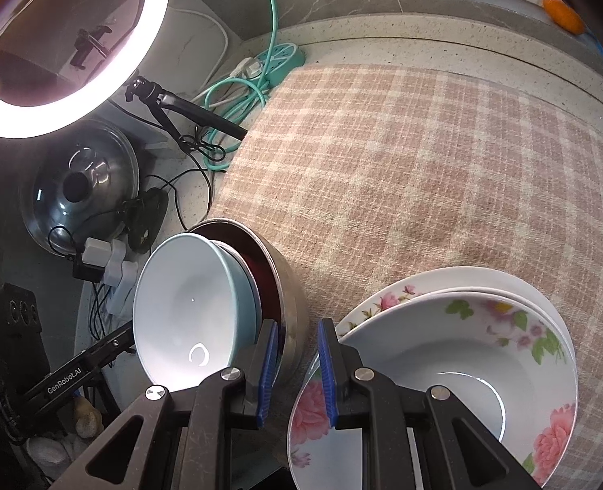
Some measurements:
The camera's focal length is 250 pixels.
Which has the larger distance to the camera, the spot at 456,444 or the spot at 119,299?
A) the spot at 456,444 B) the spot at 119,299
B
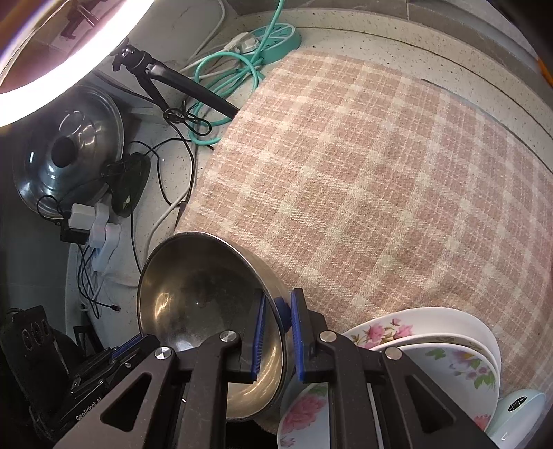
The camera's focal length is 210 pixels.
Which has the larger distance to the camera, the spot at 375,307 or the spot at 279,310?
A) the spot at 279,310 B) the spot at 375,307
B
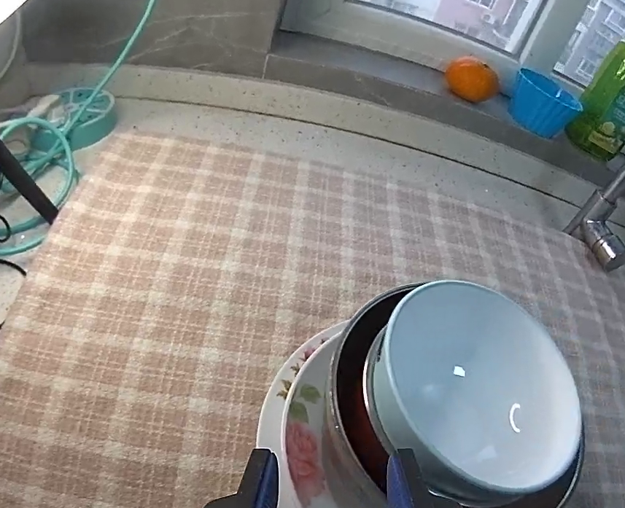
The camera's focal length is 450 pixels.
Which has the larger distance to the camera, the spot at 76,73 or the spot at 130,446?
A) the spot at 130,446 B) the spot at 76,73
B
